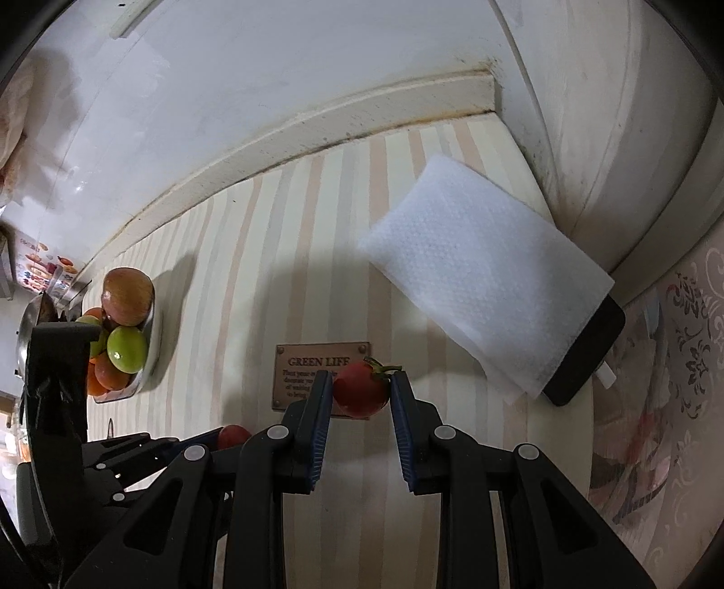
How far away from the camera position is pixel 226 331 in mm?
227

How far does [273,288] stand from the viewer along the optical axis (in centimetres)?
22.2

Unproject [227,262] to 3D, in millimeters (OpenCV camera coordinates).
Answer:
(-134, -46, 257)

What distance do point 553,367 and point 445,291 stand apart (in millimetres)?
77

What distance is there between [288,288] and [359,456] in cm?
13.4

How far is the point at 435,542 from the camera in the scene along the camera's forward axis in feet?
0.393

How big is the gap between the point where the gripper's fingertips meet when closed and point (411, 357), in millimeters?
46

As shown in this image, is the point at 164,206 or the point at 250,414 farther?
the point at 164,206

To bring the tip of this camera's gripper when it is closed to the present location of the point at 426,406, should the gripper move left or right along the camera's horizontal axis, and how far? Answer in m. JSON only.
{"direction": "right", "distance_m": 0.022}

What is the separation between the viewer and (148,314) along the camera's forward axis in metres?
0.239

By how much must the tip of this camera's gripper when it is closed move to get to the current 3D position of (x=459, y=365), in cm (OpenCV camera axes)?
(5.6, -0.3, 2.4)

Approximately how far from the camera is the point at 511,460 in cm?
6.5

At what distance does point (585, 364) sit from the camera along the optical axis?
0.373 ft

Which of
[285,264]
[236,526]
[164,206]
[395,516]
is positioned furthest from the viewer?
[164,206]

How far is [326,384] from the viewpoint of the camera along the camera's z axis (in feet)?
0.360

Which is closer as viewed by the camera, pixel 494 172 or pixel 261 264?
pixel 494 172

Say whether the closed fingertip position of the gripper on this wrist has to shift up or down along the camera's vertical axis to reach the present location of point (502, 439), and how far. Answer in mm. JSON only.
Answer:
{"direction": "down", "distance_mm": 37}

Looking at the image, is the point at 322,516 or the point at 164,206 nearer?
the point at 322,516

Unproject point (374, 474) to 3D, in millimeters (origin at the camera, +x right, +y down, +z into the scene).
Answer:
(9, 100, 149)

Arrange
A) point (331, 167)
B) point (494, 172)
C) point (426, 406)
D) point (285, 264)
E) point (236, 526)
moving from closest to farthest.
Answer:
point (236, 526), point (426, 406), point (494, 172), point (285, 264), point (331, 167)

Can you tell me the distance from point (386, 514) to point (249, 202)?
0.312 metres

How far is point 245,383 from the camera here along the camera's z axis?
20.3 cm

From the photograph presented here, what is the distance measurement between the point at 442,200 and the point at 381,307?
82 millimetres

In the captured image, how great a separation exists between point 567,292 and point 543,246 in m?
0.030

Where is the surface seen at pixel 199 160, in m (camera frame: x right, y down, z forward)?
(-0.203, -0.185, 0.274)

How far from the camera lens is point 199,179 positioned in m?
0.291

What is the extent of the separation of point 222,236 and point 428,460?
29.4cm
